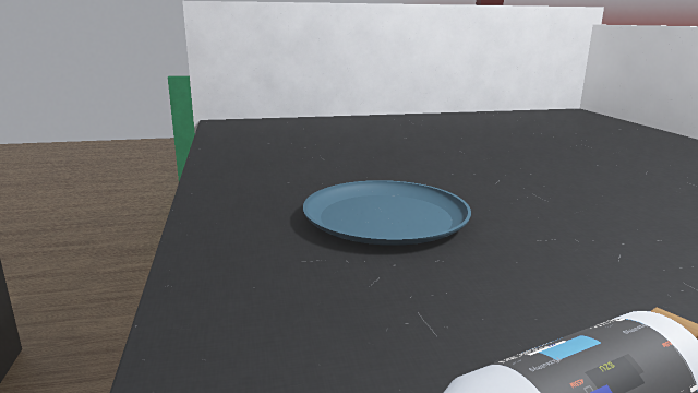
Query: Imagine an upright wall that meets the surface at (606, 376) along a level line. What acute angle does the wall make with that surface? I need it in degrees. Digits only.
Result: 64
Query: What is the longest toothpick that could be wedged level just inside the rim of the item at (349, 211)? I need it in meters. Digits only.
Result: 0.155
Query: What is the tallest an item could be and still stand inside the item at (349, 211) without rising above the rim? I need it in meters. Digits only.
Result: 0.011
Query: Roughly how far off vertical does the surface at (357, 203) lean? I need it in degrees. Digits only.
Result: 90
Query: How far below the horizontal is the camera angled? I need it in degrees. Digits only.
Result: 19
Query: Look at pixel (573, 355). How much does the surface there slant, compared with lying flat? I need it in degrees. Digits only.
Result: 2
